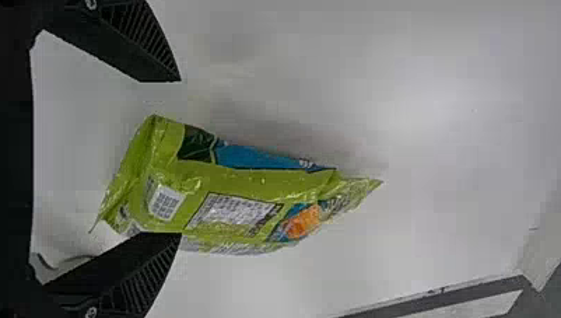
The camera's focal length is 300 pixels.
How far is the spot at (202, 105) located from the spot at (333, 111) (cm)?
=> 12.0 centimeters
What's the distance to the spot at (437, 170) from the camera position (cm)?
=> 34.8 centimeters
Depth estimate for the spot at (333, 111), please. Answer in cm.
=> 28.0 centimeters
